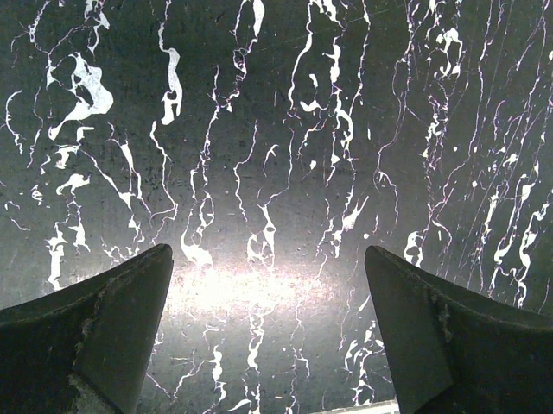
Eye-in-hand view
distance from camera to the surface at (299, 218)? Tell me briefly.
Approximately 0.296 metres.

I need to know if the surface at (17, 272) is closer than 0.5 metres to the camera.
yep

Say the depth of the surface at (29, 117). Tell me briefly.
0.218 metres from the camera.

Which sits further from the lens, the surface at (130, 35) or the surface at (346, 136)? Tell me briefly.
That would be the surface at (346, 136).

Depth ordering question: the surface at (291, 210) in front of the surface at (60, 137) relative to the camera?
nope

how far between the surface at (299, 218) and the surface at (29, 117)
Tell me briefly.
approx 0.209 metres

Judging from the image, how far is the surface at (346, 136) from the surface at (17, 272)? Tell me briefly.
Roughly 0.272 metres.

